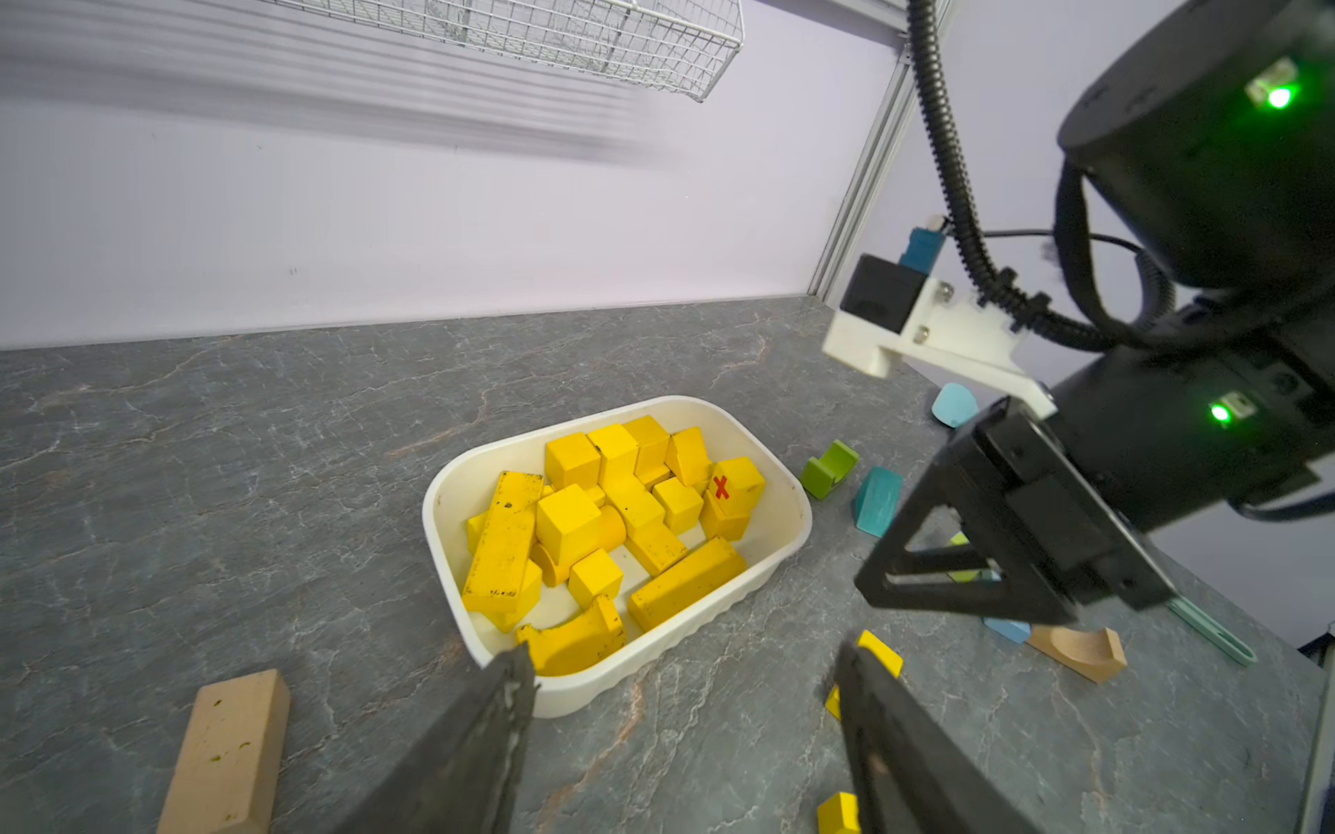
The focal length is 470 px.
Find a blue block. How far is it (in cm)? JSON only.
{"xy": [878, 496], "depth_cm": 43.7}
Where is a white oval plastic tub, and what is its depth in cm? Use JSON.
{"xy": [461, 488], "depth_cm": 30.6}
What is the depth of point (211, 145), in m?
0.39
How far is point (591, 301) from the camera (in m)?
0.66
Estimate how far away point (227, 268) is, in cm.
43.8
